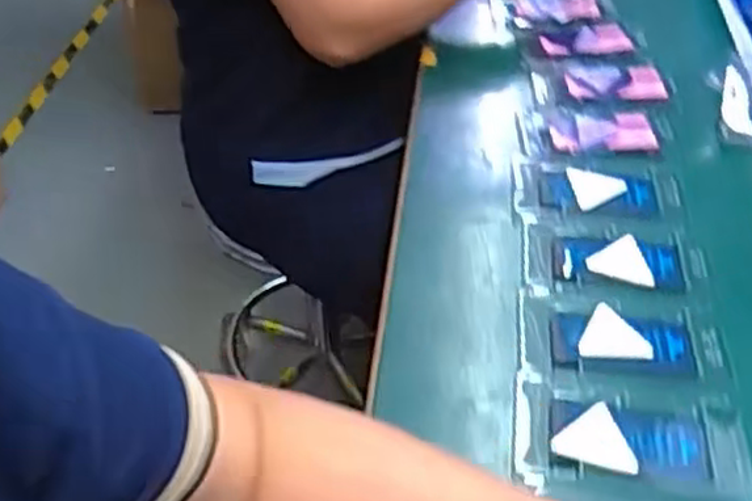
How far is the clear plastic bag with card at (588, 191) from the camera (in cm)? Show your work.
Edge pixels: (514, 187), (678, 193)
True span ≈ 12.9 cm
Span in the image = sqrt((678 - 514)^2 + (193 - 187)^2) = 164 px
Focal length ≈ 860 px
Distance from the camera = focal length * true span / span in the image = 860 * 12.9 / 164 = 67.6 cm
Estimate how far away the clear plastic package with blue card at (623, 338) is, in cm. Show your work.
Edge pixels: (522, 331), (722, 347)
True span ≈ 13.2 cm
Span in the image = sqrt((722 - 522)^2 + (347 - 331)^2) = 201 px
Distance from the camera = focal length * true span / span in the image = 860 * 13.2 / 201 = 56.5 cm
